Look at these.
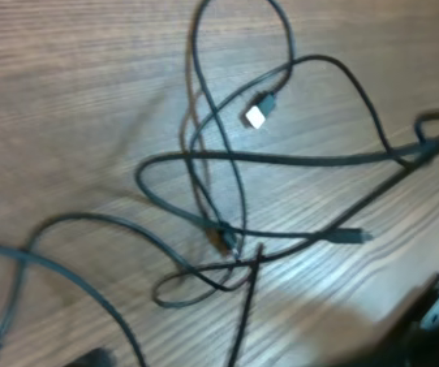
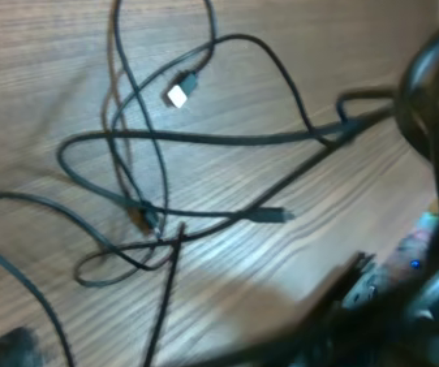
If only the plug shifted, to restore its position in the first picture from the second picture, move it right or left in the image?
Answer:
right
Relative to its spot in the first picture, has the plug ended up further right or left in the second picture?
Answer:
left
